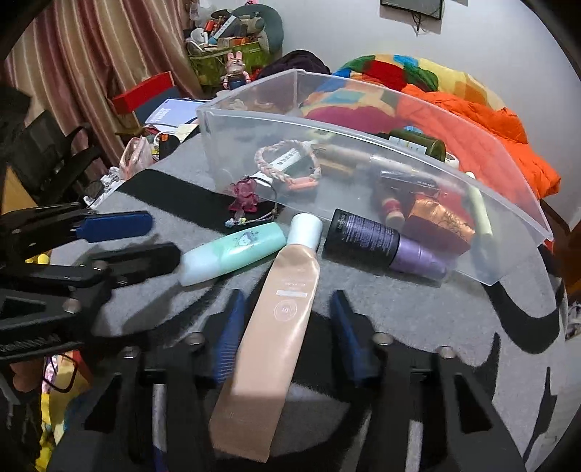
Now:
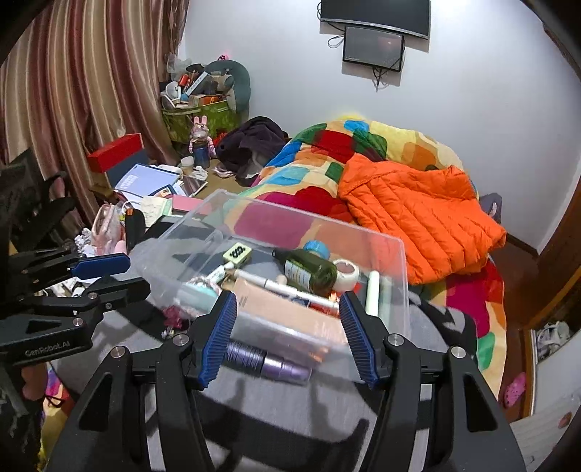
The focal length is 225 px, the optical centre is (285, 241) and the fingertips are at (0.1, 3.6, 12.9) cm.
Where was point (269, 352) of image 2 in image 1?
[401, 233]
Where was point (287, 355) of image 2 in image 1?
[422, 240]
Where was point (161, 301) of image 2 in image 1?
[226, 178]
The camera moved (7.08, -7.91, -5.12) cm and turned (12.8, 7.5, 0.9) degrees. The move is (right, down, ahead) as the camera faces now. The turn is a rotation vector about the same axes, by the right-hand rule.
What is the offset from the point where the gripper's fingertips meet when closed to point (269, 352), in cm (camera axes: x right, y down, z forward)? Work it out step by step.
Same point in image 1: (401, 233)
Lens distortion: too large to triangulate
Depth ≈ 19.0 cm
Right of the camera ≈ -1.5 cm
Down from the camera ≈ 10.3 cm
Offset = (right, down, depth) - fingertips = (-1.5, 10.3, 19.0) - (0.1, 3.6, 12.9) = (-1.6, 6.7, 6.1) cm
Between the fingers? no
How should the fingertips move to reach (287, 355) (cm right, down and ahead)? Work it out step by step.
Same point in image 1: (422, 240)
Lens distortion: too large to triangulate
Depth ≈ 18.6 cm
Right of the camera ≈ 0.1 cm
Down from the camera ≈ 10.5 cm
Offset = (right, down, depth) - fingertips = (0.1, 10.5, 18.6) - (0.1, 3.6, 12.9) = (0.0, 6.9, 5.7) cm
Between the fingers? no
